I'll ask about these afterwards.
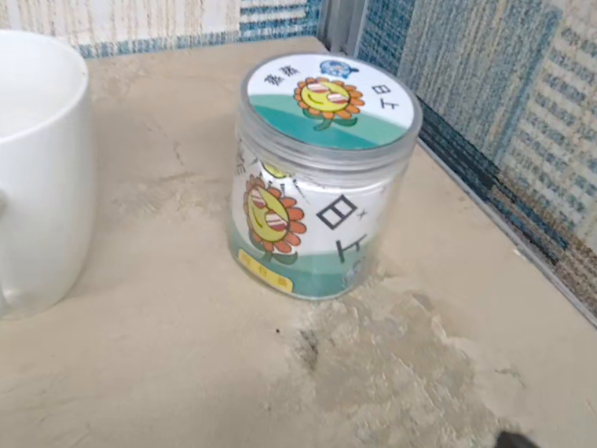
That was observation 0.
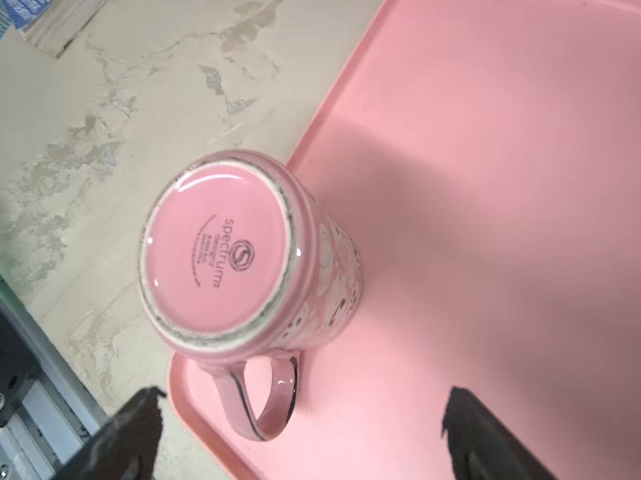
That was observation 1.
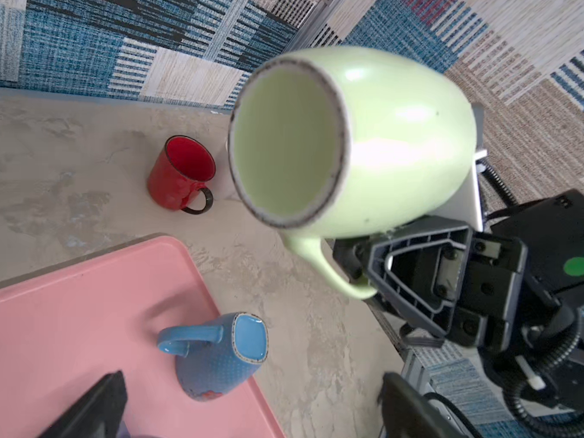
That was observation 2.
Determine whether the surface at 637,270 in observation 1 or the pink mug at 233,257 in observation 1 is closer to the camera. pink mug at 233,257 in observation 1
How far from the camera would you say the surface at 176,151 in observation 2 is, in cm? 45.8
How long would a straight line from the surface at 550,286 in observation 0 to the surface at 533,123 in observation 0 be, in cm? 11.2
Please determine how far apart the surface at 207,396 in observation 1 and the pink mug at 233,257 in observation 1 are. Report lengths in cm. 15.2
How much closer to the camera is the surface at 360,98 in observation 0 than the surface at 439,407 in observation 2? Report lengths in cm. 46.0
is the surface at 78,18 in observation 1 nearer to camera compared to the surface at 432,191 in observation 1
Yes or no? No
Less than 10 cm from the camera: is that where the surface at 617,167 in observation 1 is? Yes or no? No
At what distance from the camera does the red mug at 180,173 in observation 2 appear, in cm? 40.4
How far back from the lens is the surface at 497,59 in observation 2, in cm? 56.5
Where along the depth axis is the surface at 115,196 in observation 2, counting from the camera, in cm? 40.5
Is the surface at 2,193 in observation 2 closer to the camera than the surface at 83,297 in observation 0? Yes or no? No
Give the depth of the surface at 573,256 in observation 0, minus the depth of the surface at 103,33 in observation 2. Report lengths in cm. -5.6
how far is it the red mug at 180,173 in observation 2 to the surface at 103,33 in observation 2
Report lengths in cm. 26.6
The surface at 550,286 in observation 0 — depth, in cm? 30.3
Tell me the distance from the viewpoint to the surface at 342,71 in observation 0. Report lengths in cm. 25.6
